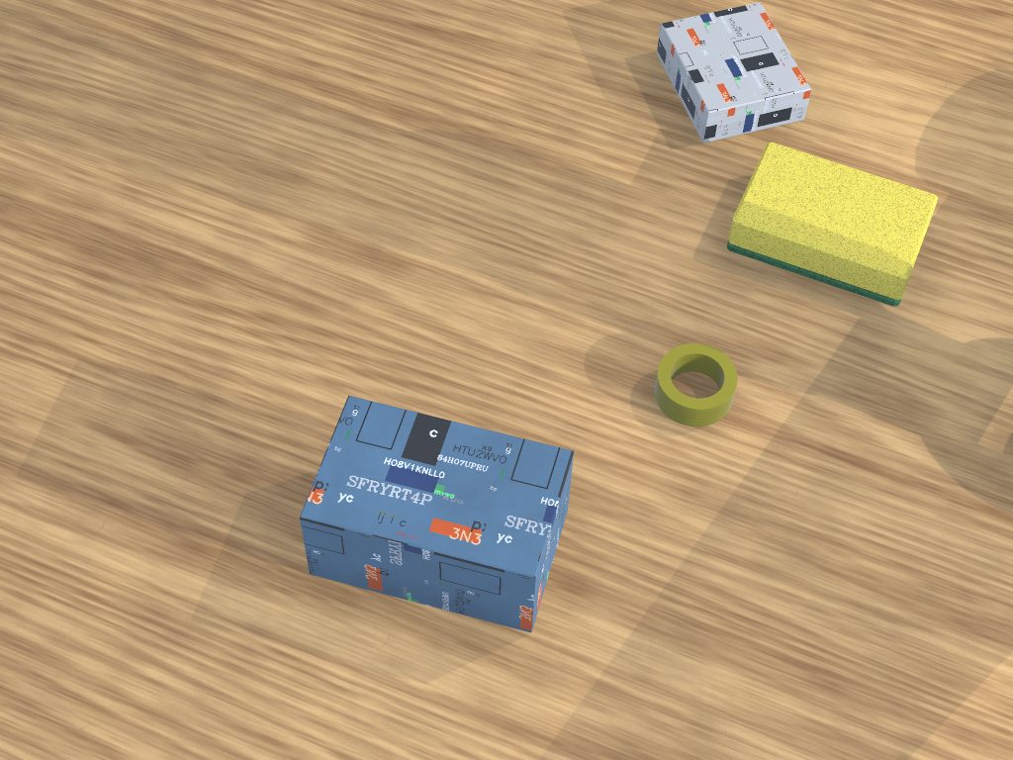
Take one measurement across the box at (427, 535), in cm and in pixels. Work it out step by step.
Actual size ≈ 10.0 cm
Endpoints: (411, 600), (457, 423)
Apparent size = √((457 - 411)² + (600 - 423)²) = 183 px
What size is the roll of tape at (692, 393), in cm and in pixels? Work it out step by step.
Actual size ≈ 5.1 cm
Endpoints: (685, 425), (705, 344)
Apparent size = √((705 - 685)² + (425 - 344)²) = 83 px
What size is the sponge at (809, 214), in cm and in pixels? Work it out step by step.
Actual size ≈ 11.3 cm
Endpoints: (744, 193), (918, 251)
Apparent size = √((918 - 744)² + (251 - 193)²) = 183 px
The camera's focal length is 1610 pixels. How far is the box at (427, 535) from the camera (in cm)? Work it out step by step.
Distance = focal length · actual size / apparent size = 1610 · 10.0 / 183 = 88.0 cm
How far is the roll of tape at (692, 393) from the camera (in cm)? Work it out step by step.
Distance = focal length · actual size / apparent size = 1610 · 5.1 / 83 = 98.9 cm
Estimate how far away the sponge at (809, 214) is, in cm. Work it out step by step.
Distance = focal length · actual size / apparent size = 1610 · 11.3 / 183 = 99.4 cm
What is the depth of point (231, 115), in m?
1.08
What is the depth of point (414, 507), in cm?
84.0
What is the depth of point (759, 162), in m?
1.03
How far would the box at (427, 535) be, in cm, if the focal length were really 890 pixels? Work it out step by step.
Distance = focal length · actual size / apparent size = 890 · 10.0 / 183 = 48.6 cm
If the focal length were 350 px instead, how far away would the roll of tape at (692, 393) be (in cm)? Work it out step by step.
Distance = focal length · actual size / apparent size = 350 · 5.1 / 83 = 21.5 cm
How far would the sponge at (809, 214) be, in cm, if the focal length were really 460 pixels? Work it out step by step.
Distance = focal length · actual size / apparent size = 460 · 11.3 / 183 = 28.4 cm
